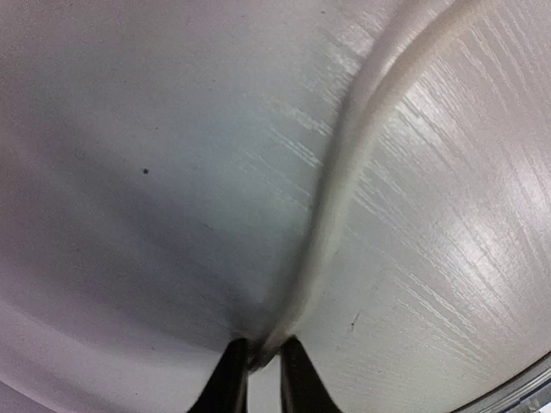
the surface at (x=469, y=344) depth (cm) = 10
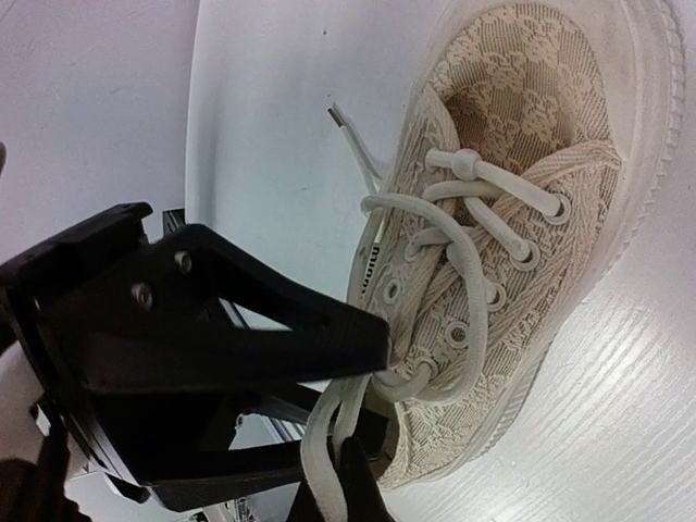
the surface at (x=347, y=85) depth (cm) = 22
